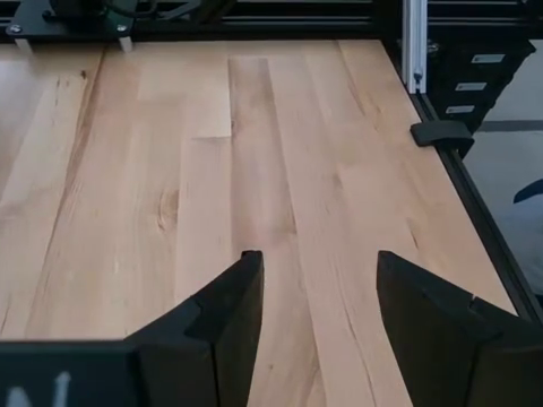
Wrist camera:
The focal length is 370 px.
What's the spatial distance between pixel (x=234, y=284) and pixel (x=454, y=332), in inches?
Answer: 1.8 inches or so.
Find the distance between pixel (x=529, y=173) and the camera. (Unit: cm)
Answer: 148.4 centimeters from the camera.
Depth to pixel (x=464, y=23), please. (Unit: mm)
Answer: Approximately 462 millimeters.
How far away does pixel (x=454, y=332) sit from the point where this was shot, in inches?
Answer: I'd estimate 2.5 inches.
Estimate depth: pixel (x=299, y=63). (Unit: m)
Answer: Roughly 0.429 meters.
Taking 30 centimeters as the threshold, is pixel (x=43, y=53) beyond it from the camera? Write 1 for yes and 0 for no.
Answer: 1
